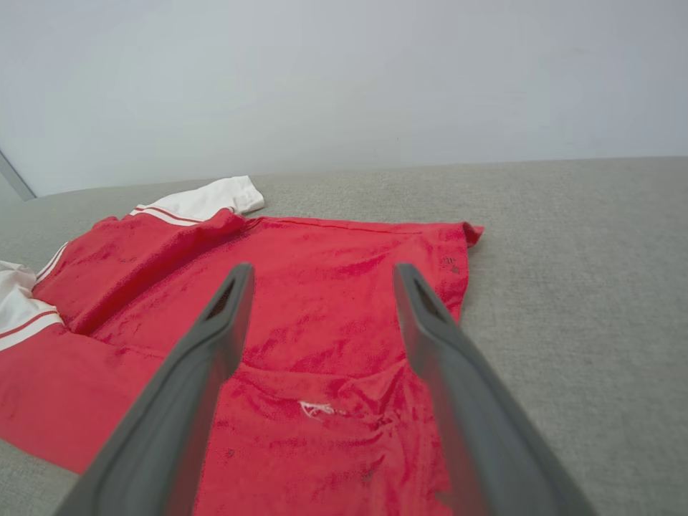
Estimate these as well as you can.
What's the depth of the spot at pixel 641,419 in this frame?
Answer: 17.3 centimetres
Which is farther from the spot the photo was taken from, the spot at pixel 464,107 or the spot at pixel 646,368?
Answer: The spot at pixel 464,107
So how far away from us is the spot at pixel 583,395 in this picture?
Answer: 18.4 centimetres
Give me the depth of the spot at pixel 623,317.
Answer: 21.5 centimetres
